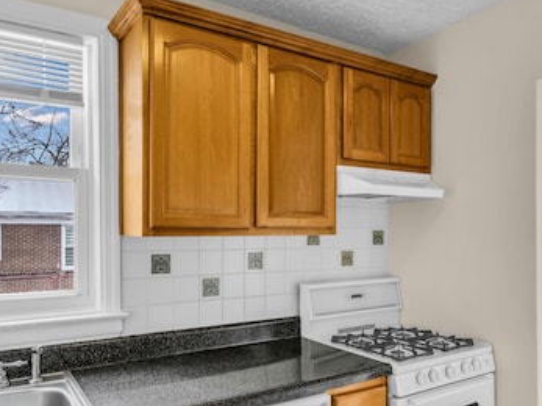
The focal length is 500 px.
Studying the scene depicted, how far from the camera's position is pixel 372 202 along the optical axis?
2.69 metres

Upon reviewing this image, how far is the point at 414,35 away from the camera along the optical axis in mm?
2559

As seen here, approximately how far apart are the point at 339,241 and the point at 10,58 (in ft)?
5.25

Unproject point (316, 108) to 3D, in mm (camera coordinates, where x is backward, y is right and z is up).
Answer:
(-2148, 195, 388)

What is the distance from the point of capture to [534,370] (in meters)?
1.95

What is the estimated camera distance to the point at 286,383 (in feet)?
5.38

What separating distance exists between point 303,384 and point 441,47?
1.76 metres

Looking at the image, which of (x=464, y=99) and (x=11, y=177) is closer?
(x=11, y=177)

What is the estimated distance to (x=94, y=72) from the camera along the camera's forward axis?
2.05 meters

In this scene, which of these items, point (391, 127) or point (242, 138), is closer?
point (242, 138)

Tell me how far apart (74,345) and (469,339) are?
5.51 feet

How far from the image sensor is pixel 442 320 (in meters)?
2.38

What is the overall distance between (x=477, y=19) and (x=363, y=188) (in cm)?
96

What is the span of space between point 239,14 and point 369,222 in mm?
1200

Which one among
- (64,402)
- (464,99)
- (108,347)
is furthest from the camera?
(464,99)

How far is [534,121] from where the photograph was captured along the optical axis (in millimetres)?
2036

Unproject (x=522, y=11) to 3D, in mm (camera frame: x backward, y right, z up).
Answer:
(-2121, 1052, 792)

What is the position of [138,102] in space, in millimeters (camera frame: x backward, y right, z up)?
(-1820, -450, 339)

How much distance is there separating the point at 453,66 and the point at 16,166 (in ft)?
6.33

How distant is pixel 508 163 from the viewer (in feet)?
6.99

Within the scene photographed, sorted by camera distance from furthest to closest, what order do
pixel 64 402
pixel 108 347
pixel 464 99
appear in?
pixel 464 99
pixel 108 347
pixel 64 402

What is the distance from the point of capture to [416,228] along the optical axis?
258cm
